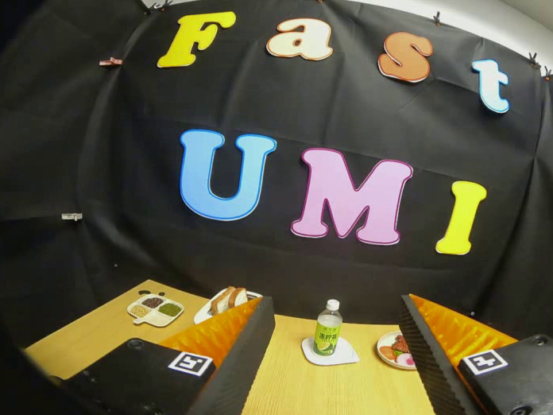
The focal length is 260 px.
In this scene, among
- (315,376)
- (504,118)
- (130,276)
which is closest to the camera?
(315,376)

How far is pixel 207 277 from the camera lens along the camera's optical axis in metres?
0.86

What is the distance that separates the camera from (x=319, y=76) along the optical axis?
700 millimetres

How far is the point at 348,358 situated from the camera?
1.831 ft

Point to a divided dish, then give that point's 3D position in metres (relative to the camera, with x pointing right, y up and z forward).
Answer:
(155,310), at (-0.409, -0.369, 0.711)

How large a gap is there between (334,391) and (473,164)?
86.3 centimetres

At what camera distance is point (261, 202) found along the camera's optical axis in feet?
2.58

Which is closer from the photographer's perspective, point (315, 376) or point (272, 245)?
point (315, 376)

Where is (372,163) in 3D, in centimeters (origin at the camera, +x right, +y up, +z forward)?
(27.7, 14.9, 71.4)

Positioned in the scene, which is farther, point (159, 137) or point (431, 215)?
point (159, 137)

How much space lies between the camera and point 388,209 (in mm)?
722

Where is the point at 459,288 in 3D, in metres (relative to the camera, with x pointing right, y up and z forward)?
(0.631, -0.354, 0.722)

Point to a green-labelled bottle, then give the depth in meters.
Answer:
[327, 327], 0.554 meters

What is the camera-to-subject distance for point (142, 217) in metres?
0.87

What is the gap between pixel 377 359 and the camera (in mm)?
553

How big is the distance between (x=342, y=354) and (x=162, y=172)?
2.752ft

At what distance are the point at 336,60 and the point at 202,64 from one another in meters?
0.46

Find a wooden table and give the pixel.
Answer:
[295,401]

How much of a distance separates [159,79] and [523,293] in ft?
5.41

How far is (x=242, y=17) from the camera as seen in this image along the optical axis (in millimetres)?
710
